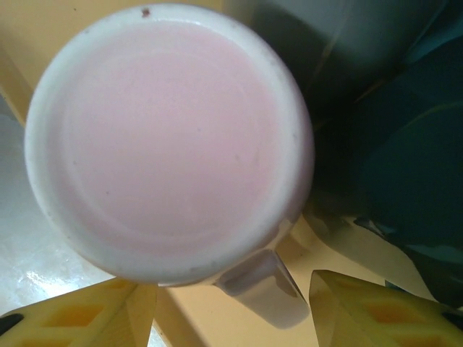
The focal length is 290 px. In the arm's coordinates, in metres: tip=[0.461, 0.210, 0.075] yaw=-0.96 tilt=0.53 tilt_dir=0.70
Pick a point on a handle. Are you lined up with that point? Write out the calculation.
Handle: pixel (261, 283)
Where the gripper would land: (233, 284)
Error right in the image ≈ 0.008 m
Error up in the image ≈ 0.008 m
Image right, in the arm's axes = (cos(yaw), sin(yaw)) = (cos(-0.96), sin(-0.96)) = (0.574, -0.819)
Image up, in the arm's axes = (-sin(yaw), cos(yaw)) = (0.819, 0.574)
Move = error right * image right + error up * image up = 0.008 * (0.574, -0.819) + 0.008 * (0.819, 0.574) = (0.011, -0.002) m
New position = tip + move = (0.461, 0.210) + (0.011, -0.002) = (0.472, 0.208) m
Length of the move = sqrt(0.011^2 + (-0.002)^2) = 0.011 m
Lined up (within 0.02 m)? 0.011 < 0.02, so yes
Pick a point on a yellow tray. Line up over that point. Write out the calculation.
Yellow tray: pixel (195, 316)
Where the gripper would land: (233, 284)
Error right in the image ≈ -0.023 m
Error up in the image ≈ -0.034 m
Image right, in the arm's axes = (cos(yaw), sin(yaw)) = (cos(-0.96), sin(-0.96)) = (0.574, -0.819)
Image up, in the arm's axes = (-sin(yaw), cos(yaw)) = (0.819, 0.574)
Move = error right * image right + error up * image up = -0.023 * (0.574, -0.819) + (-0.034) * (0.819, 0.574) = (-0.041, -0.001) m
New position = tip + move = (0.461, 0.210) + (-0.041, -0.001) = (0.420, 0.209) m
Length of the move = sqrt((-0.041)^2 + (-0.001)^2) = 0.041 m
Lined up before moving (within 0.02 m)? 0.041 >= 0.02, so no
